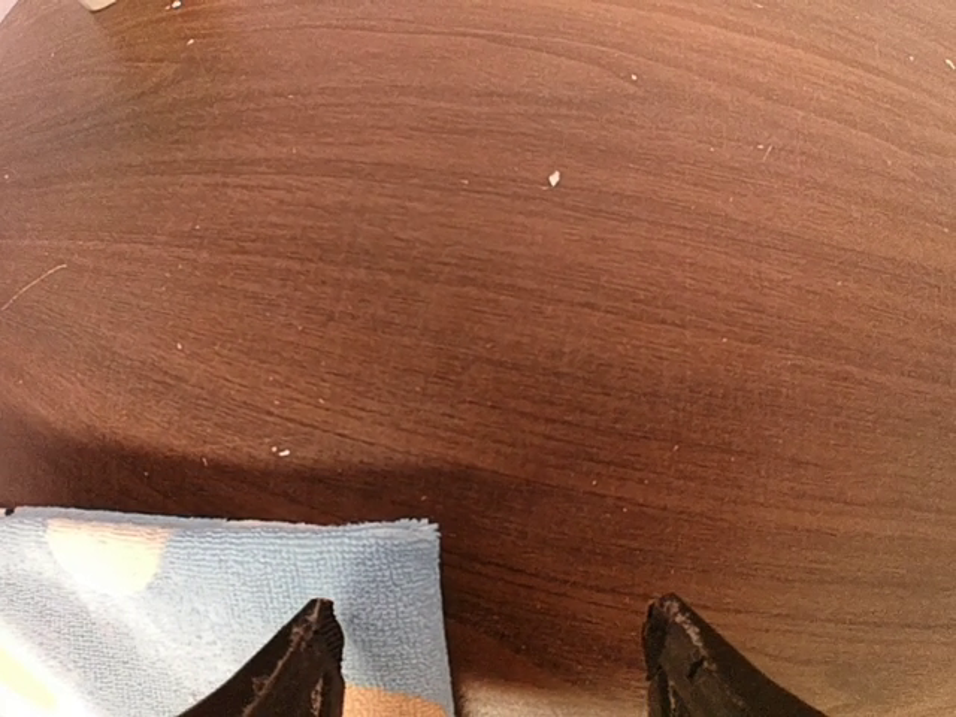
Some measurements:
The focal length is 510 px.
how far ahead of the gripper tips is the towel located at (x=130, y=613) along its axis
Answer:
Something like 0.4 in.
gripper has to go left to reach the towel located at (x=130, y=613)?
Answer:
yes
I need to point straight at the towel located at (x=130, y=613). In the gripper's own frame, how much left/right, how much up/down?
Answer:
Go 4.3 in left and 1.2 in down.
